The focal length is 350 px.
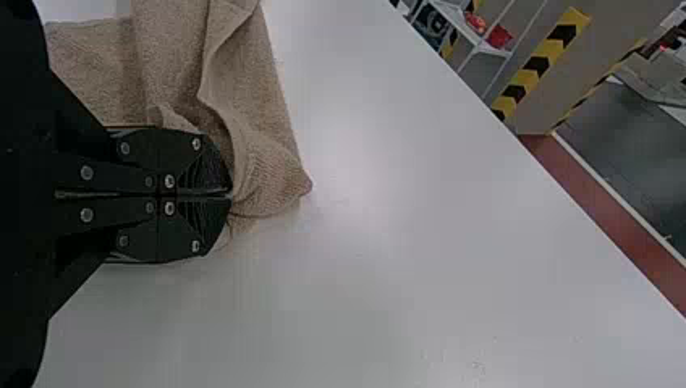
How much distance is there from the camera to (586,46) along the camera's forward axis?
1.97 m

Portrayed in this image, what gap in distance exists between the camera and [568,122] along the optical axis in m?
3.10

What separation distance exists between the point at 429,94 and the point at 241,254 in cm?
33.2

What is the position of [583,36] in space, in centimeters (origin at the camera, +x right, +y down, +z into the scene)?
(127.4, -84.8, 188.8)

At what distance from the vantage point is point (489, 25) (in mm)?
2179

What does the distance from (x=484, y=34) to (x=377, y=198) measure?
6.785 ft

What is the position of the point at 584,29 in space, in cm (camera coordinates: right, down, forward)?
(126.2, -86.9, 185.6)

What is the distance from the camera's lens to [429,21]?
8.435 ft

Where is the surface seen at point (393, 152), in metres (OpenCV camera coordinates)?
(0.043, -0.037, 0.330)

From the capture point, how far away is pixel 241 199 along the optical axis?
0.698ft

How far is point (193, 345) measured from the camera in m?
0.16

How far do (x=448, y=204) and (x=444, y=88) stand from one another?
227 millimetres

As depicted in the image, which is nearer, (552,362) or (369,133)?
(552,362)

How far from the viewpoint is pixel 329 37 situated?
0.45 metres

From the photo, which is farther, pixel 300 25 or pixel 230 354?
pixel 300 25

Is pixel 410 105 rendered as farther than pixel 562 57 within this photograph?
No

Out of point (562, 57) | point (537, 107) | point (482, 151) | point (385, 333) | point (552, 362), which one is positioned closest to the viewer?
point (385, 333)

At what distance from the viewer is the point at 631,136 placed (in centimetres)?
356.6

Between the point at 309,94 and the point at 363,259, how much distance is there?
7.22 inches

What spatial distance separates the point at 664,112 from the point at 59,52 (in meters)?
6.63

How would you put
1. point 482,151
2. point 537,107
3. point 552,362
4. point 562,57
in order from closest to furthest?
point 552,362
point 482,151
point 562,57
point 537,107

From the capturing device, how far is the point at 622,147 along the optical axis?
321.4 centimetres

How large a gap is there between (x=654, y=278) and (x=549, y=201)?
2191mm
